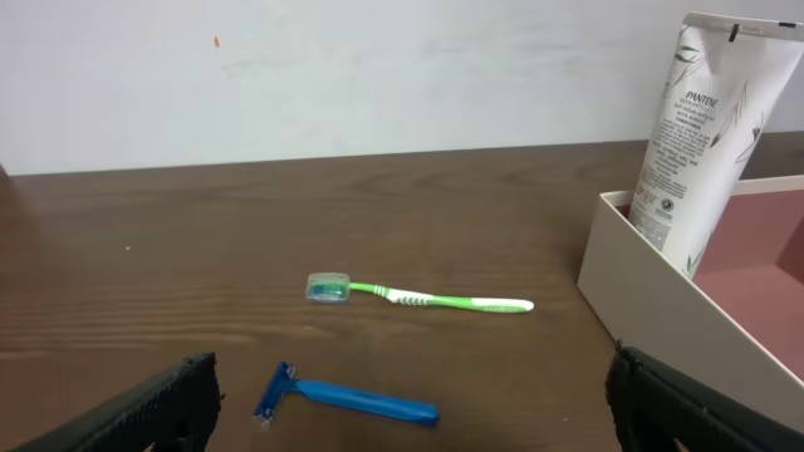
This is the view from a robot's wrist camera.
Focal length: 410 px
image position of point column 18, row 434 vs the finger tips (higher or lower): Lower.
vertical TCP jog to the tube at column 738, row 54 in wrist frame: 6.0 centimeters up.
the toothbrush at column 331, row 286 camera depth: 34.7 centimeters.
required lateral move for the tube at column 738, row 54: Right.
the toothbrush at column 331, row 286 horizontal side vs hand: Left.
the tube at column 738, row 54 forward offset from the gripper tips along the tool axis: 15.8 centimeters.
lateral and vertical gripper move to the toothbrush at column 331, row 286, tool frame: 6.2 centimeters left / 12.6 centimeters down.
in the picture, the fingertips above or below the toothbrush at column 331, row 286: Below.
